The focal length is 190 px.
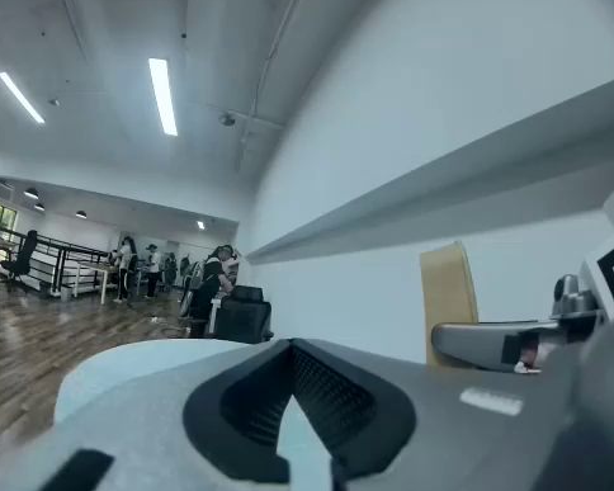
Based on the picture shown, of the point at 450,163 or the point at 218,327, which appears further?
the point at 218,327

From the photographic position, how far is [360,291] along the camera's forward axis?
813 millimetres

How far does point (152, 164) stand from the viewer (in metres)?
2.73

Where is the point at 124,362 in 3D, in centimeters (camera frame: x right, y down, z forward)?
(-66.5, 44.2, 45.3)

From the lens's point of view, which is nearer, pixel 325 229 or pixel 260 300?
pixel 325 229

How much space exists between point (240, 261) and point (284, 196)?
8.316 ft

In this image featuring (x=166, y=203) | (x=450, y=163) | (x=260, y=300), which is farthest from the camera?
(x=166, y=203)

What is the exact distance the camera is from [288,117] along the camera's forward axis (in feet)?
6.75

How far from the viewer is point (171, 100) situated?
1.48 meters

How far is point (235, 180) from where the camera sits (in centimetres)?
338.1

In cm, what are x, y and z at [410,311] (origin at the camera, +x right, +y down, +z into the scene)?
(34.4, 21.3, 58.4)

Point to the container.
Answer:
[449, 294]

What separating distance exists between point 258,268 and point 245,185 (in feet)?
5.78

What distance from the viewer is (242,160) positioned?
295.8 centimetres

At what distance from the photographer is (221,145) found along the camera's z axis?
2628mm

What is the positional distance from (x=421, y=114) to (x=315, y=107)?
1122 millimetres

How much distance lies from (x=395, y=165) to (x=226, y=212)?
10.609 feet

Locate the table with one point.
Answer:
(127, 369)

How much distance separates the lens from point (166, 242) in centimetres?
413.9
